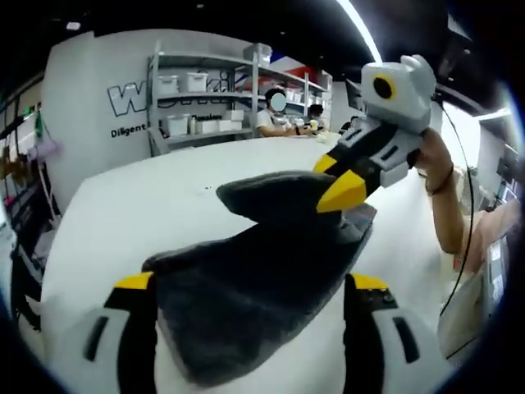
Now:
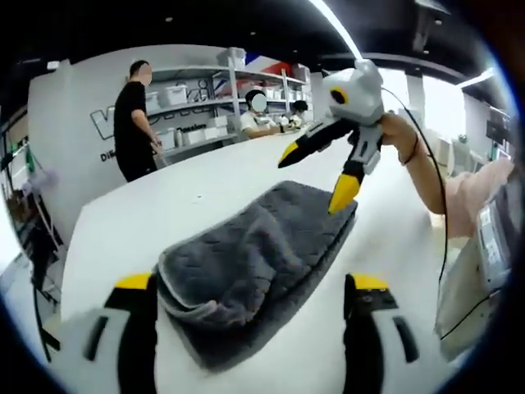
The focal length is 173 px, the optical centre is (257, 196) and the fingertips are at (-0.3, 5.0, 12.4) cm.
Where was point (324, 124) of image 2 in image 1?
[362, 131]
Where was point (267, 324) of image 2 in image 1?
[265, 344]
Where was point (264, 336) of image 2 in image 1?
[261, 355]
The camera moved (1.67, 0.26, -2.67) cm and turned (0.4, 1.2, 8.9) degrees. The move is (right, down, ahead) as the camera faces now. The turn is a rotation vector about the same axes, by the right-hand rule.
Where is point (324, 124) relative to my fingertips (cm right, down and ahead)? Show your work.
Match in image 1: (362, 131)
Lens distortion: too large to triangulate
Depth by eye ≈ 23.8 cm
Right of the camera ≈ 10.4 cm
Down from the camera ≈ -11.2 cm
Offset = (right, down, depth) - fingertips = (10.4, -11.2, 23.8) - (-0.3, 5.0, 12.4) = (10.7, -16.2, 11.4) cm
Between the fingers? no
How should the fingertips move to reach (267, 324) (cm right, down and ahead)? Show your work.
Match in image 1: (265, 344)
Lens distortion: too large to triangulate
Depth by eye ≈ 14.2 cm
Right of the camera ≈ 1.0 cm
Down from the camera ≈ 13.3 cm
Offset = (right, down, depth) - fingertips = (1.0, 13.3, 14.2) - (-0.3, 5.0, 12.4) = (1.3, 8.3, 1.8) cm
Between the fingers? no
